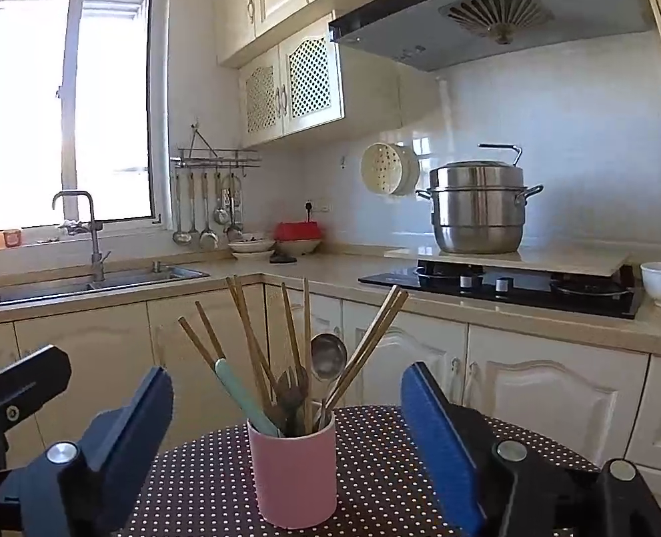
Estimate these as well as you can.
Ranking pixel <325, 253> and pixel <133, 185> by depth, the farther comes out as pixel <325, 253>.
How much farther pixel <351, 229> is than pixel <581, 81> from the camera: 0.91 m.
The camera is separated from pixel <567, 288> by 0.88 m.
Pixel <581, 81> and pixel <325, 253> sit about 1.37 m from each other.
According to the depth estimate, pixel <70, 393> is 1.00 m from the camera.
